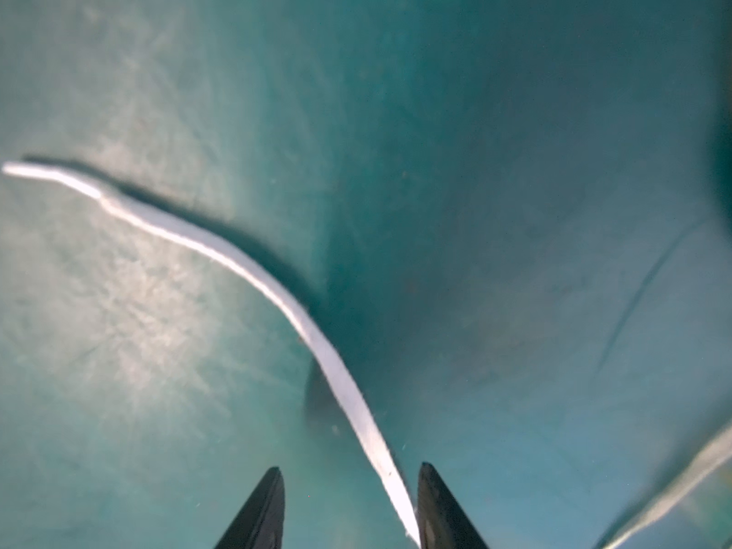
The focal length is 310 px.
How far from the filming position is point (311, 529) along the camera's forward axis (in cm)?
13.9

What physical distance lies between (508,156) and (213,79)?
0.231 feet

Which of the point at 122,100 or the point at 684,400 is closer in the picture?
the point at 122,100

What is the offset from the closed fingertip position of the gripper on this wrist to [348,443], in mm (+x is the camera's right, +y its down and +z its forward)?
(-1, 5, 27)

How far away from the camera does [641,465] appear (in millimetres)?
169

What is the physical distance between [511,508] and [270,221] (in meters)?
0.190

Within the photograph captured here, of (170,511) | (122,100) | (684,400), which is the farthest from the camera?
(684,400)

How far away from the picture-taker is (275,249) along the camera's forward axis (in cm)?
8.0

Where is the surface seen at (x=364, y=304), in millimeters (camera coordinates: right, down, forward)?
(-1, 9, 92)

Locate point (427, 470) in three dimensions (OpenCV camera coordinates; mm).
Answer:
(18, 53, 86)

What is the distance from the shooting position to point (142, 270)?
75 mm

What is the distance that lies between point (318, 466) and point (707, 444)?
0.686 feet

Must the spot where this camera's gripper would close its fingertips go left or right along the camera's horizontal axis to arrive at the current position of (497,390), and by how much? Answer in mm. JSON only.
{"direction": "right", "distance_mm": 57}

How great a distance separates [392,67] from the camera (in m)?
0.069

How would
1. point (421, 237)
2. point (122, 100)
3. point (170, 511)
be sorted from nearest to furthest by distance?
point (122, 100), point (421, 237), point (170, 511)

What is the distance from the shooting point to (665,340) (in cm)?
12.6

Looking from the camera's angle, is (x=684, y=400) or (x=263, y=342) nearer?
(x=263, y=342)

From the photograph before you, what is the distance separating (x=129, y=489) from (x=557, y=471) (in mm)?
196

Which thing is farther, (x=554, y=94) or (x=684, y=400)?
(x=684, y=400)

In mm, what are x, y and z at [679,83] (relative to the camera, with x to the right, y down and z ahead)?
(76, -43, 83)

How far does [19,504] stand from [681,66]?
0.242 m

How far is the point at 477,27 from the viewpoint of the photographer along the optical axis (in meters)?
0.069

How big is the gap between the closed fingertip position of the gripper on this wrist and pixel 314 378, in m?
0.029

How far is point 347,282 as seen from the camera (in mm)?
88

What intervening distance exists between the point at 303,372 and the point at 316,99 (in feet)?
0.238

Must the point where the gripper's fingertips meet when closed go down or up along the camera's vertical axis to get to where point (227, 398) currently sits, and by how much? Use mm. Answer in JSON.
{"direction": "up", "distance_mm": 19}

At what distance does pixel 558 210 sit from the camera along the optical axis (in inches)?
3.63
